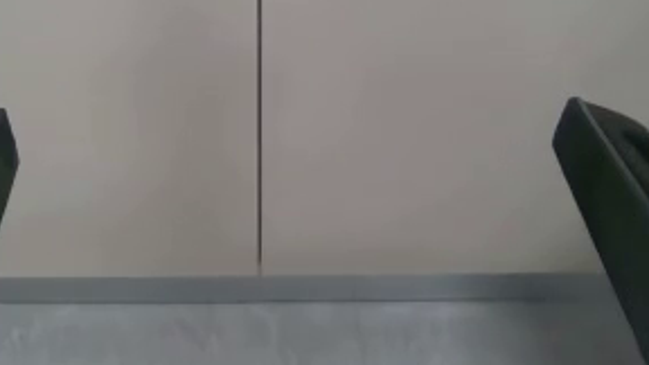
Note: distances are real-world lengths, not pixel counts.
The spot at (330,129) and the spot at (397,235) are 0.172 m apart.
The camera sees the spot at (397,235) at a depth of 0.826 m.
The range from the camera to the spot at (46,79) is 0.644 m.
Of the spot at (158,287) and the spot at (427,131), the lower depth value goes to the spot at (427,131).
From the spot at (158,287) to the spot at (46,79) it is 0.361 m.
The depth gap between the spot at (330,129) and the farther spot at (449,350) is 0.203 m.
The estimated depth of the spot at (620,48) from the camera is 0.682 m.
